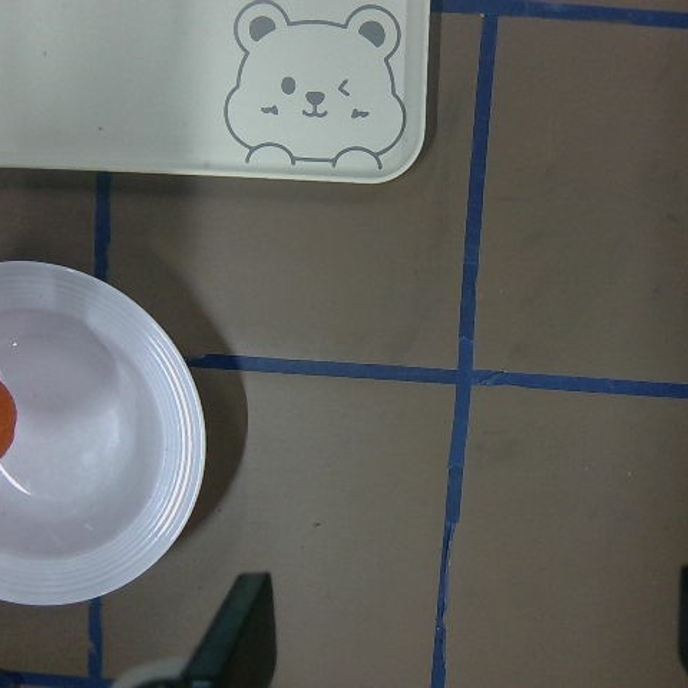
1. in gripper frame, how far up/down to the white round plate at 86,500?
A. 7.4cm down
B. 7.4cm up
A
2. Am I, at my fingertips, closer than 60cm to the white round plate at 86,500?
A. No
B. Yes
B
